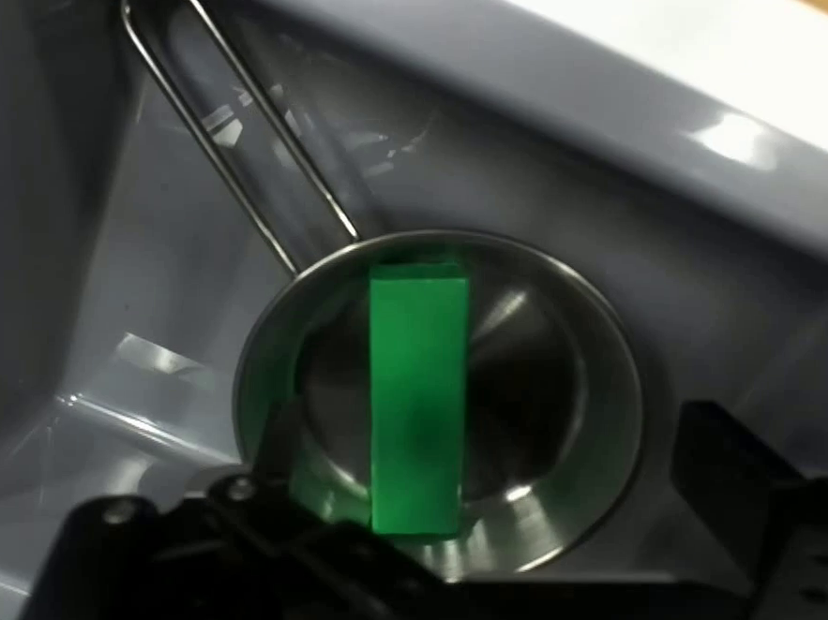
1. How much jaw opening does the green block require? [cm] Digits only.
2.8
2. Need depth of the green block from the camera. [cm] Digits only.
19.3
